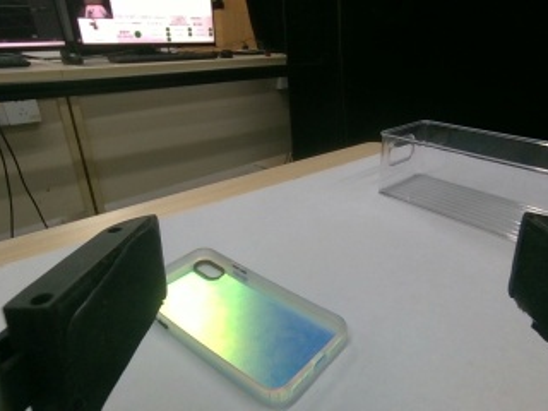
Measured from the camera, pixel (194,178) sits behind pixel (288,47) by 36.1 centimeters.
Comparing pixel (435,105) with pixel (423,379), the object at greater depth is pixel (435,105).
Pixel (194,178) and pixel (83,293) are 167.1 centimeters apart.
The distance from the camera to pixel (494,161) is 31.9 centimeters.
